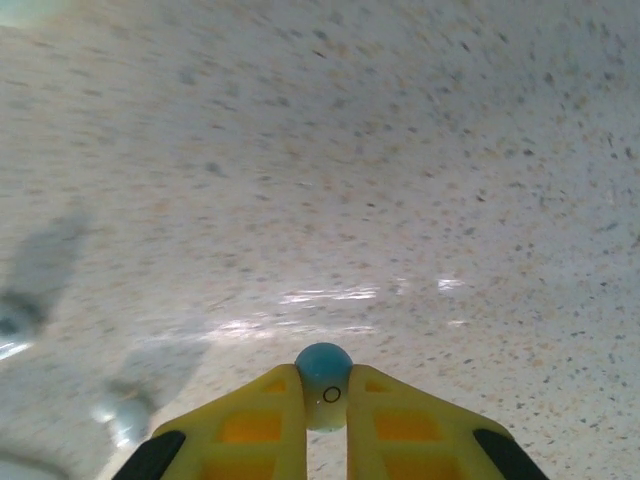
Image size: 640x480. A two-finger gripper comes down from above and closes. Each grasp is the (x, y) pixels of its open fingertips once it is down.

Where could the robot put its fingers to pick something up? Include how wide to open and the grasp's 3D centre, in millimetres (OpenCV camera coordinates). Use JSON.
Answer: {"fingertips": [[57, 388], [196, 436]], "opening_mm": 66, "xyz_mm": [-89, 78, 178]}

